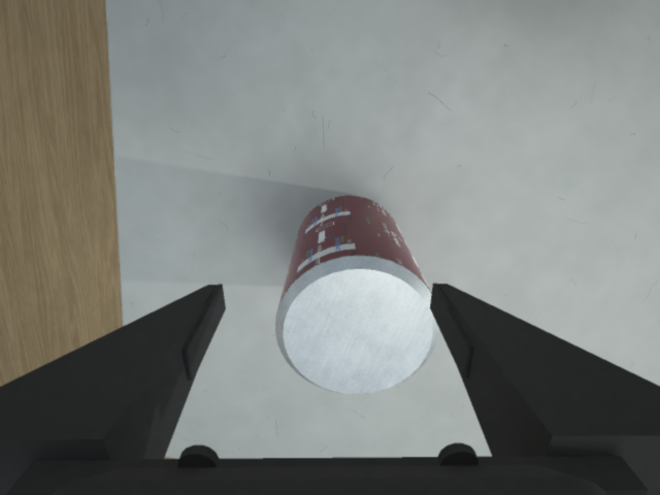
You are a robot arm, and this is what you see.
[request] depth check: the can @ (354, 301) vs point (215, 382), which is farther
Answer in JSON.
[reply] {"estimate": "point (215, 382)"}
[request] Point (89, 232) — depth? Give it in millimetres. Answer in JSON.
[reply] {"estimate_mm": 1045}
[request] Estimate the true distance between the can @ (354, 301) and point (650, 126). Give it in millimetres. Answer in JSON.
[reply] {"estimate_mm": 230}
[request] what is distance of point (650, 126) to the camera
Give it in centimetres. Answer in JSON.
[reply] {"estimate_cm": 23.0}
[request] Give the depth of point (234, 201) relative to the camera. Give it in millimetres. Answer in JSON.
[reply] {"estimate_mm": 251}
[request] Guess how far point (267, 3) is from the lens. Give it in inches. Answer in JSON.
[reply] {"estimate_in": 8.1}
